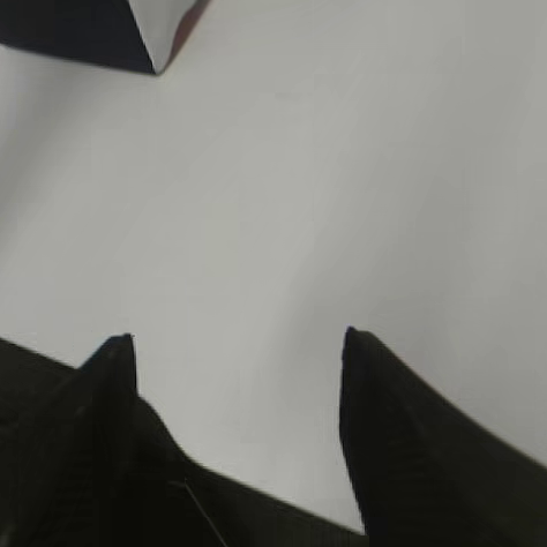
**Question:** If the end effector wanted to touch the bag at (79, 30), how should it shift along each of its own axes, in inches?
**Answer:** Seen from the gripper's frame, the fingertips reach the bag by moving 4.0 inches to the left, 2.0 inches up and 12.7 inches forward.

